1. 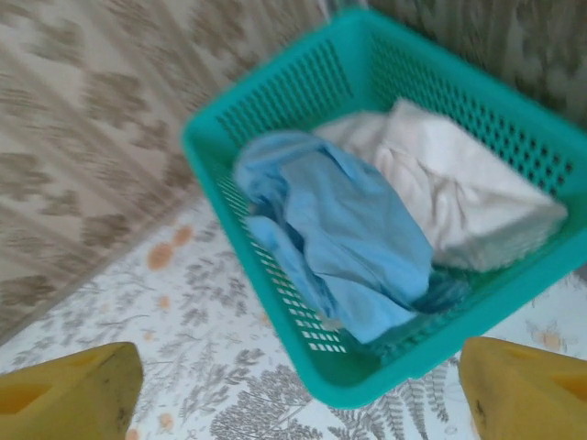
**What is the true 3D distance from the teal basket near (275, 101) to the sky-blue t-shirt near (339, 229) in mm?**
The estimated distance from the sky-blue t-shirt near (339, 229) to the teal basket near (275, 101) is 233 millimetres.

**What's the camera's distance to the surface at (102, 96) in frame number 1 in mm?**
The surface at (102, 96) in frame number 1 appears at a camera distance of 382 millimetres.

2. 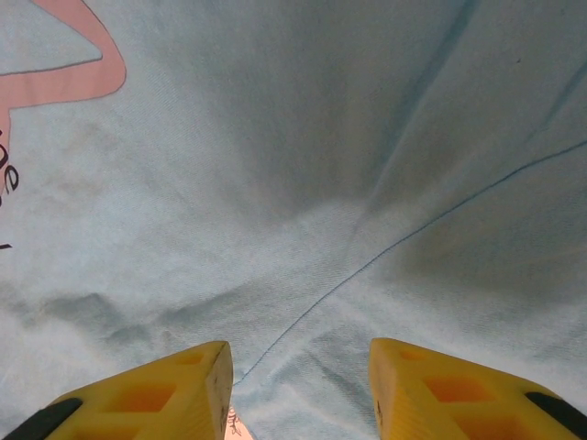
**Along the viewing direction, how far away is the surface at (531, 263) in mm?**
The camera sees the surface at (531, 263) at a depth of 100 millimetres.

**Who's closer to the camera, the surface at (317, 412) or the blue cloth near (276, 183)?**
Of the surface at (317, 412) and the blue cloth near (276, 183), the camera is closer to the blue cloth near (276, 183).

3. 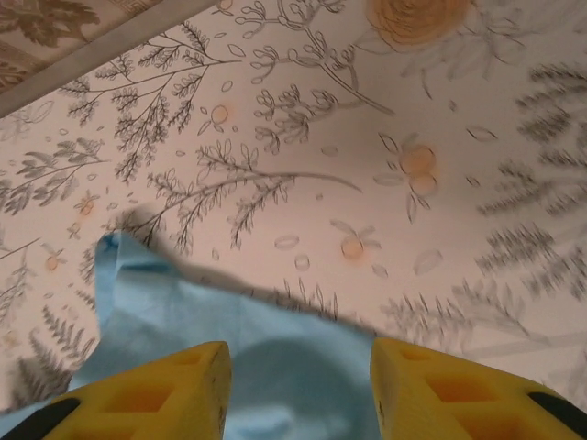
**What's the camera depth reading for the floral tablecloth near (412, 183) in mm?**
From where the picture was taken, the floral tablecloth near (412, 183) is about 139 millimetres away.

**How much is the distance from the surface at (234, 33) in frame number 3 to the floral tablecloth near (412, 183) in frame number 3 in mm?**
The distance separating the surface at (234, 33) in frame number 3 and the floral tablecloth near (412, 183) in frame number 3 is roughly 110 millimetres.

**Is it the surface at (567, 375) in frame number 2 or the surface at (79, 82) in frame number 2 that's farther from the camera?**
Of the surface at (567, 375) in frame number 2 and the surface at (79, 82) in frame number 2, the one sitting further away is the surface at (79, 82) in frame number 2.

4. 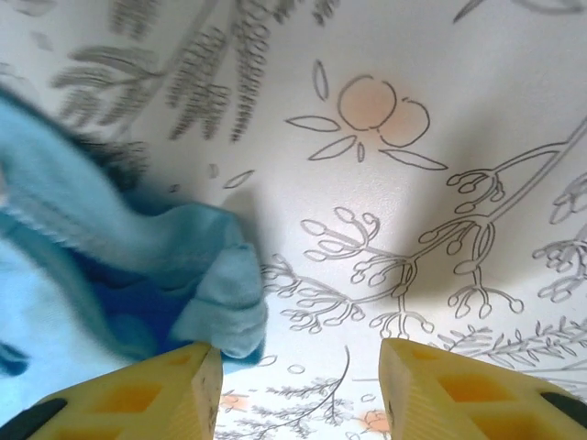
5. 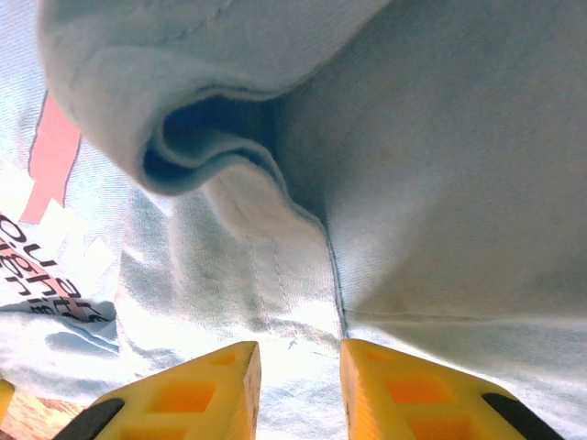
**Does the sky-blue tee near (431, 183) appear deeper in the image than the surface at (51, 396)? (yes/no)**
No.

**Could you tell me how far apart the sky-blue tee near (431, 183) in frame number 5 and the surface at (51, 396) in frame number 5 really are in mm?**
As the crow flies, the sky-blue tee near (431, 183) in frame number 5 to the surface at (51, 396) in frame number 5 is 317 millimetres.

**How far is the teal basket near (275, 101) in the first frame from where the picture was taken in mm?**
From the lens, the teal basket near (275, 101) in the first frame is about 437 millimetres away.

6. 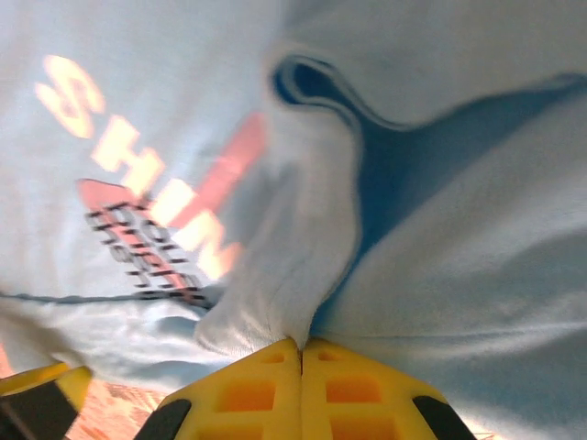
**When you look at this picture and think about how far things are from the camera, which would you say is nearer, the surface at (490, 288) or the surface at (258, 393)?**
Depth-wise, of the surface at (490, 288) and the surface at (258, 393), the nearer is the surface at (258, 393).

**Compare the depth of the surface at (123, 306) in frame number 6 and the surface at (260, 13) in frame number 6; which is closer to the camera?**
Between the surface at (123, 306) in frame number 6 and the surface at (260, 13) in frame number 6, the one closer to the camera is the surface at (260, 13) in frame number 6.

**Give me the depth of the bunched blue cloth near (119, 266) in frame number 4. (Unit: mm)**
Seen from the camera, the bunched blue cloth near (119, 266) in frame number 4 lies at a depth of 90 millimetres.

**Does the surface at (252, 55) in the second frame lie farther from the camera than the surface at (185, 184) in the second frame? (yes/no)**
No.

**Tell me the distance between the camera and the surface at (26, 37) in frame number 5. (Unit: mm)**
As far as I can tell, the surface at (26, 37) in frame number 5 is 81 millimetres from the camera.

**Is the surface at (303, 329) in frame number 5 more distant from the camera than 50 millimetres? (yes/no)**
Yes.

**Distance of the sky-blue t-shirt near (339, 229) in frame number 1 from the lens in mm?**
Relative to the camera, the sky-blue t-shirt near (339, 229) in frame number 1 sits at a depth of 270 millimetres.

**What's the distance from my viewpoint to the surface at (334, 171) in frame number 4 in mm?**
From where the picture was taken, the surface at (334, 171) in frame number 4 is about 76 millimetres away.

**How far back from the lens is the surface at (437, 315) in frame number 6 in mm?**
The z-distance from the camera to the surface at (437, 315) in frame number 6 is 123 millimetres.

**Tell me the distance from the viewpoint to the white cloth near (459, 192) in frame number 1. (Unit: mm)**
The white cloth near (459, 192) in frame number 1 is at a depth of 330 millimetres.

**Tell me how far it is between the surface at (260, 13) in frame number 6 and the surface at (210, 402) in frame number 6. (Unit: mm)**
The real-world distance between the surface at (260, 13) in frame number 6 and the surface at (210, 402) in frame number 6 is approximately 98 millimetres.

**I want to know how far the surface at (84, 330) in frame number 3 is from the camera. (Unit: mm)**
The camera is separated from the surface at (84, 330) in frame number 3 by 196 millimetres.

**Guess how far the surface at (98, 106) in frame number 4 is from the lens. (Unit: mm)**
The surface at (98, 106) in frame number 4 appears at a camera distance of 76 millimetres.

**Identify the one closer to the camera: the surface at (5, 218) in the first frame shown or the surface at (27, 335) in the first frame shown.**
Of the surface at (5, 218) in the first frame shown and the surface at (27, 335) in the first frame shown, the shallower in depth is the surface at (5, 218) in the first frame shown.

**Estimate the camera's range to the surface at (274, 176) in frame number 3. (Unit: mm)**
Measured from the camera, the surface at (274, 176) in frame number 3 is 160 millimetres away.

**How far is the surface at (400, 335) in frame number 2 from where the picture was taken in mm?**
The image puts the surface at (400, 335) in frame number 2 at a depth of 123 millimetres.

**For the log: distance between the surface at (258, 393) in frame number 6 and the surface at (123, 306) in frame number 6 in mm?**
The vector from the surface at (258, 393) in frame number 6 to the surface at (123, 306) in frame number 6 has a length of 188 millimetres.

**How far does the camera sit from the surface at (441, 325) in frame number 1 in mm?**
Along the camera's viewing axis, the surface at (441, 325) in frame number 1 is 236 millimetres out.

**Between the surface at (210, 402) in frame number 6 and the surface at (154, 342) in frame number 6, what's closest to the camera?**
The nearer to the camera, of the surface at (210, 402) in frame number 6 and the surface at (154, 342) in frame number 6, is the surface at (210, 402) in frame number 6.

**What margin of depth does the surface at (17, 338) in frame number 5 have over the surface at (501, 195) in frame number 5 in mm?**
The front-to-back separation from the surface at (501, 195) in frame number 5 back to the surface at (17, 338) in frame number 5 is 149 millimetres.

